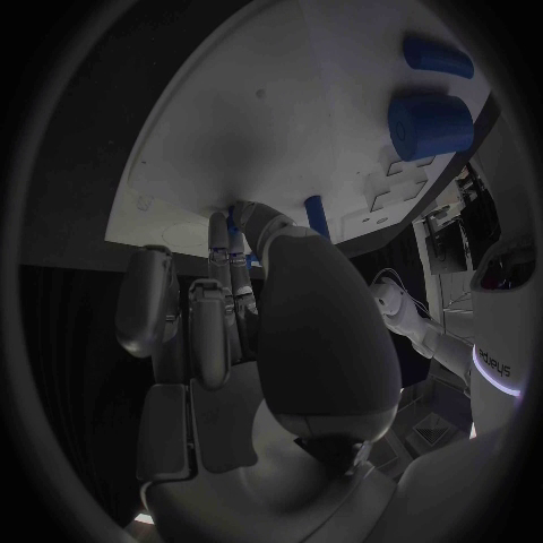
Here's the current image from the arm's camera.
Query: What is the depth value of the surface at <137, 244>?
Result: About 14.5 cm
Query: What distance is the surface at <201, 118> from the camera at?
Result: About 4.9 cm
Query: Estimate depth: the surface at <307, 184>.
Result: About 10.9 cm
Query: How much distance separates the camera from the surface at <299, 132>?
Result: About 6.7 cm
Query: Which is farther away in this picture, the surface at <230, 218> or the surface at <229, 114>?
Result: The surface at <230, 218>
